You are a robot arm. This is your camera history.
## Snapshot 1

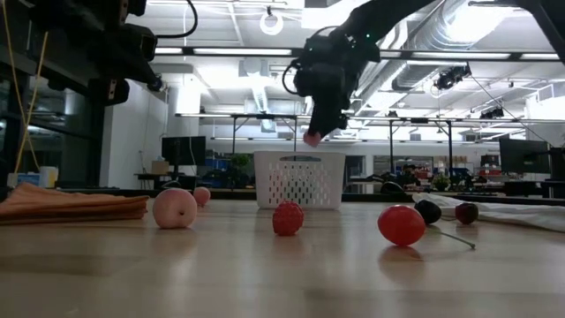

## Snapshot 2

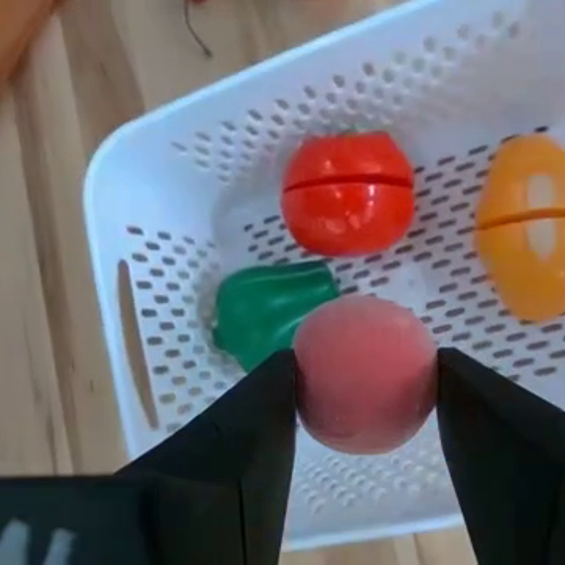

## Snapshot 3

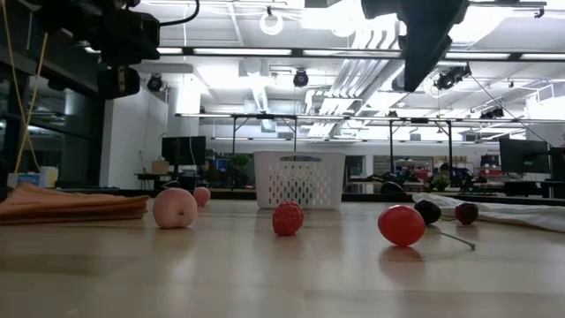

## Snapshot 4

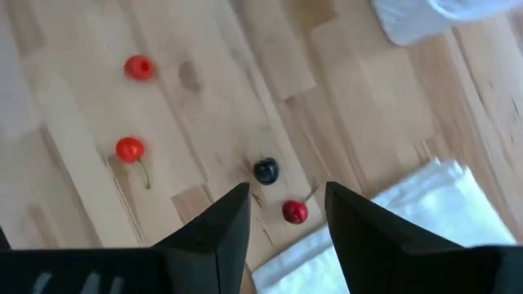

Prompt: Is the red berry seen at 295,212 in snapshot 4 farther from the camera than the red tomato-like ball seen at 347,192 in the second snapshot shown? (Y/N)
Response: Y

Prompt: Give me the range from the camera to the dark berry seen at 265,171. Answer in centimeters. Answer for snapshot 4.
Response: 24.0 cm

